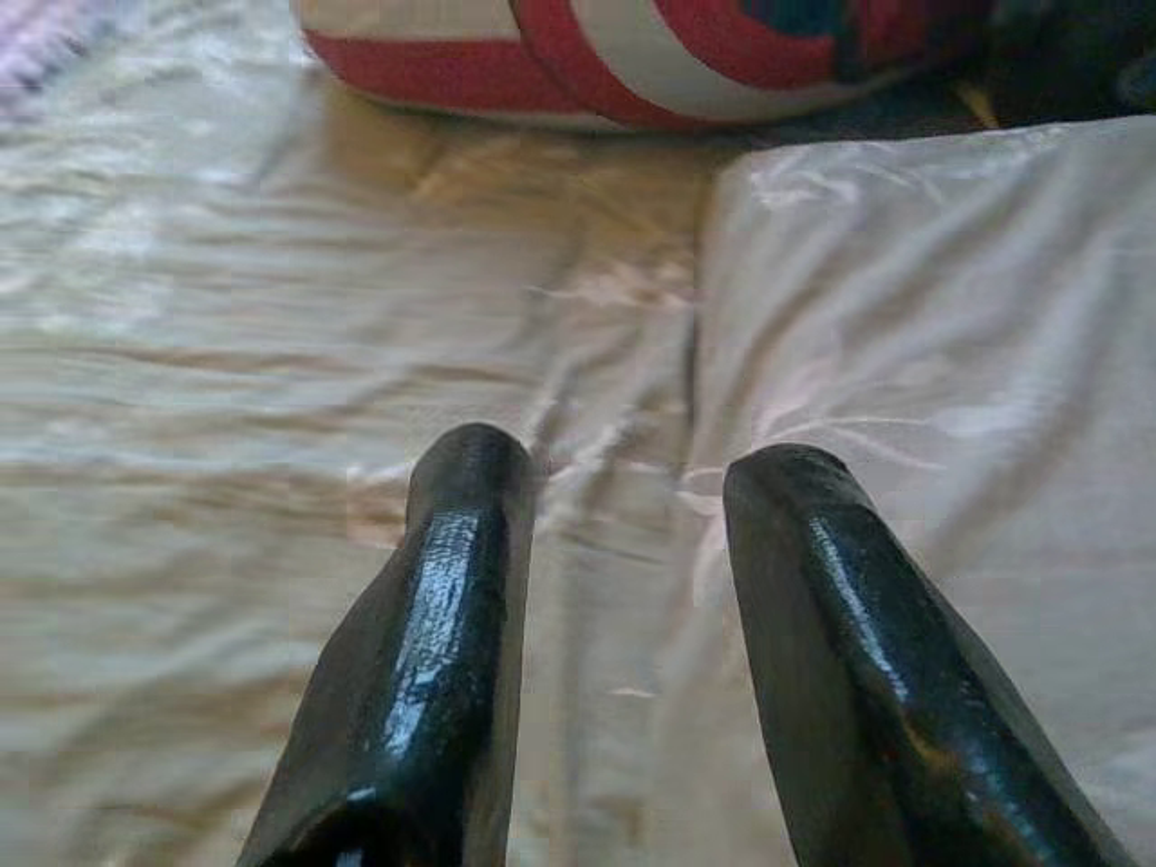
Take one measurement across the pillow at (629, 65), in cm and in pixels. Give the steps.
True span: about 51.6 cm
Opposite edges: (329, 65), (923, 65)
Span in pixels = 923 - 329 = 594 px
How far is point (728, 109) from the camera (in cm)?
60.0
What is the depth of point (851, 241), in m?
0.425
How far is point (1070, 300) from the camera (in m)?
0.373
